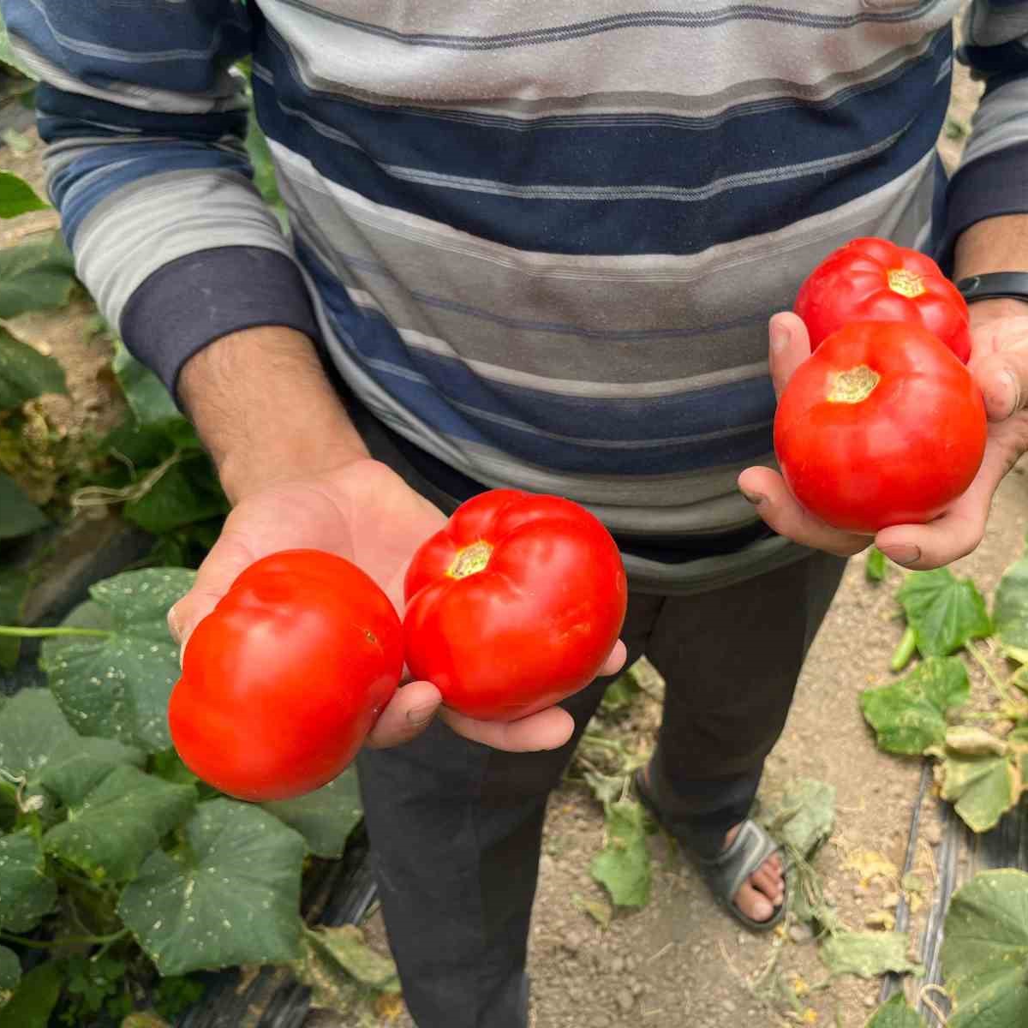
The additional distance from the camera to the sandal at column 725, row 861, beyond the red tomato at column 285, row 676, is 20.0 inches.
A string stretched from the sandal at column 725, row 861 to the red tomato at column 285, row 676 would measure 22.7 inches.
From the viewpoint of this photo, the surface at column 498, row 702 is 28.2 inches away.
The camera sees the surface at column 488, row 558 at a depth of 29.0 inches.
From the lens, the surface at column 465, row 161 is about 28.6 inches away.
The depth of the surface at column 900, row 514 is 28.8 inches.
